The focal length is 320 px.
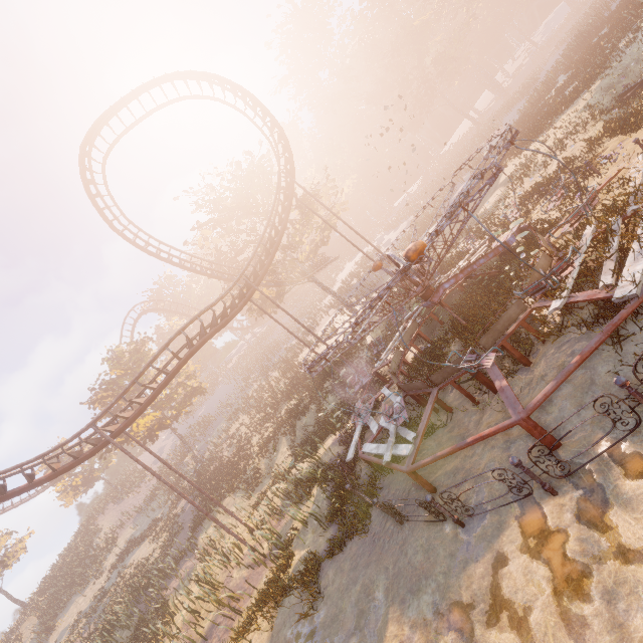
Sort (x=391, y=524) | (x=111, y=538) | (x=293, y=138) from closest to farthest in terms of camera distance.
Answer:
(x=391, y=524), (x=111, y=538), (x=293, y=138)

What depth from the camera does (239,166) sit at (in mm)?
29844

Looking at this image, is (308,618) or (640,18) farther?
(640,18)

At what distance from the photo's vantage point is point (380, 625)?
6.60 m

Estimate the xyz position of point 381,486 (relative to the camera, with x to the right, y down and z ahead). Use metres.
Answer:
(1.88, 5.20, 10.12)

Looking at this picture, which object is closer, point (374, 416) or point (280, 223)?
point (374, 416)

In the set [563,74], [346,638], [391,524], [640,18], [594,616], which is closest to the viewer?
[594,616]

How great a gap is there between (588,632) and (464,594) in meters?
2.00

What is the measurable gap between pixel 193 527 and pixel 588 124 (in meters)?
34.8

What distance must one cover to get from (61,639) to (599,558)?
4451cm

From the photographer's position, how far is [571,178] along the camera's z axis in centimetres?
1269

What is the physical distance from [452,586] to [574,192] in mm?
13192

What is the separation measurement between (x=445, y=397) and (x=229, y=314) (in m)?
12.6

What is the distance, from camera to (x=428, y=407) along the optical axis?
9125mm

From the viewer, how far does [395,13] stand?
5231 cm

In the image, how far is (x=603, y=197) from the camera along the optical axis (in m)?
10.2

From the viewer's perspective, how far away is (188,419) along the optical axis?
60.1 m

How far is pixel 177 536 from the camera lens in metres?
26.1

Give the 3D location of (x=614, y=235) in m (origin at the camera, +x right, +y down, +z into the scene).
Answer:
(6.01, -1.76, 6.59)

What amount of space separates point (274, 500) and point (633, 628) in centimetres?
1691

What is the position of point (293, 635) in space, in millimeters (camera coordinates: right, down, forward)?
(-749, 8507, 8711)

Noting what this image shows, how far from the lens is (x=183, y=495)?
14703 mm

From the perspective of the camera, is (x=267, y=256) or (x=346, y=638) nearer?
(x=346, y=638)
